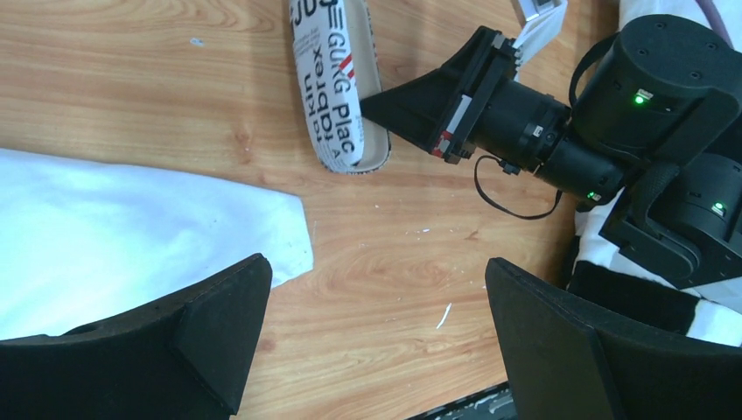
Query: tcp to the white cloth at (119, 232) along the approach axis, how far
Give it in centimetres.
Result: Close to 6 centimetres.
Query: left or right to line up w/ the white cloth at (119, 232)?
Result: Should be left.
